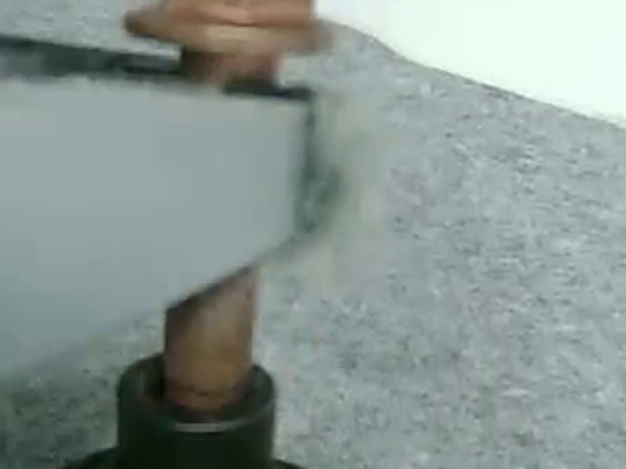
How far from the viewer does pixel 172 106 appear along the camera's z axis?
0.270ft

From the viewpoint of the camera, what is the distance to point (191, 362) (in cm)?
10.2

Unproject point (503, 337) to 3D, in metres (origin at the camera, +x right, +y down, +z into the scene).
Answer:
(0.063, 0.035, 0.315)

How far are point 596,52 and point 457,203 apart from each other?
12.1 centimetres

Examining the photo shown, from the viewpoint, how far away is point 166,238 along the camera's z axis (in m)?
0.085

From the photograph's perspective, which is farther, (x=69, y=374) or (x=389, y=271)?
(x=389, y=271)

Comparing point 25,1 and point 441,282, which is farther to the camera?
point 25,1

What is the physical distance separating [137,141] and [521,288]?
0.911ft

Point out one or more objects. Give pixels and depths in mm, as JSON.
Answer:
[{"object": "upright black sleeve", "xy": [195, 426], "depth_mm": 99}]

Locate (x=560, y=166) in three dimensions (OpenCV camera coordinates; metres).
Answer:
(0.107, -0.029, 0.419)

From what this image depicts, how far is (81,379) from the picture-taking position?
281 mm

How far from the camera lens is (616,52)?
0.446 meters

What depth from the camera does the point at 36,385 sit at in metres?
0.278

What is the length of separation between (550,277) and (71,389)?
0.177m

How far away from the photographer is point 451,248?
35.8 centimetres

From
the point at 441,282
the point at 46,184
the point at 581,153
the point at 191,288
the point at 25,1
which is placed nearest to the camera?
the point at 46,184

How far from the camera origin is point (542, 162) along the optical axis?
0.419 m

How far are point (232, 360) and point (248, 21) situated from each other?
37 mm
